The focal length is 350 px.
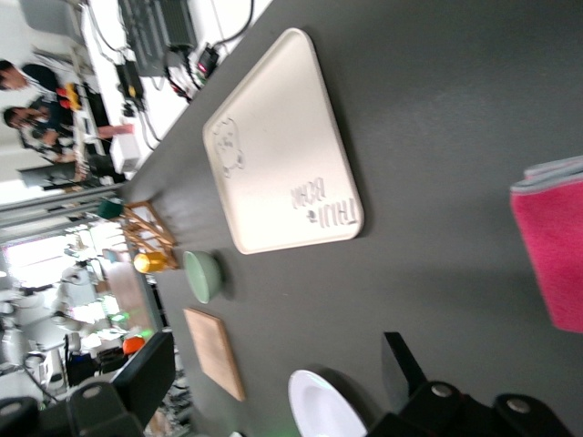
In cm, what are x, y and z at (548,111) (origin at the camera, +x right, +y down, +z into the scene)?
(17.6, -7.5, 24.2)

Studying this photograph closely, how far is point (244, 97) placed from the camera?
56.6cm

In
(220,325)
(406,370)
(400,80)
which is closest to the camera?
(406,370)

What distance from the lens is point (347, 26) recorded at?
1.199 ft

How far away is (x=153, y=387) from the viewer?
0.129 metres

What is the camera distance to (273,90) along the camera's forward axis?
0.495 m

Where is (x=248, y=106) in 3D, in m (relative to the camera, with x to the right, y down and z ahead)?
(-0.075, -0.182, 0.565)

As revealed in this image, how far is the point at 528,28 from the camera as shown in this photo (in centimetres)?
24.0

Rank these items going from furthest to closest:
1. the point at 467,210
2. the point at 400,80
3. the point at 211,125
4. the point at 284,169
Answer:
the point at 211,125 > the point at 284,169 > the point at 400,80 > the point at 467,210

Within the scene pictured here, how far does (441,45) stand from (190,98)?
59.6 cm

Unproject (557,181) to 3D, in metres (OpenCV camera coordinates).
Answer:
(0.179, -0.026, 0.238)

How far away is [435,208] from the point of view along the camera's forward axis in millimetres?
335

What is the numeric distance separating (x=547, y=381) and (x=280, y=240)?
1.284 feet

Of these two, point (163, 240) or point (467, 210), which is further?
point (163, 240)

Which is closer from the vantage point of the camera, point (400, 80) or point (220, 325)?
point (400, 80)

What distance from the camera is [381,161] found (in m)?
0.375

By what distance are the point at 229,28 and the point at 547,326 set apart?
0.589 m

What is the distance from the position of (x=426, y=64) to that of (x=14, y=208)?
1.656 metres

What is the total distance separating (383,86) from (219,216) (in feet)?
1.737

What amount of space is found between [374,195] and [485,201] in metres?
0.123

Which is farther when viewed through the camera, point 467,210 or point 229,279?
point 229,279

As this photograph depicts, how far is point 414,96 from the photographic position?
32.4 cm

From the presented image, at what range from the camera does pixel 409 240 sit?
14.62 inches
